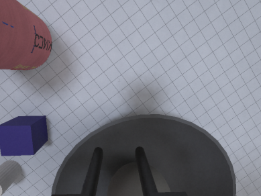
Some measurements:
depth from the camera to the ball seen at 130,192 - 4.3 inches
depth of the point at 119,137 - 5.7 inches
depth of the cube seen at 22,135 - 4.5 inches
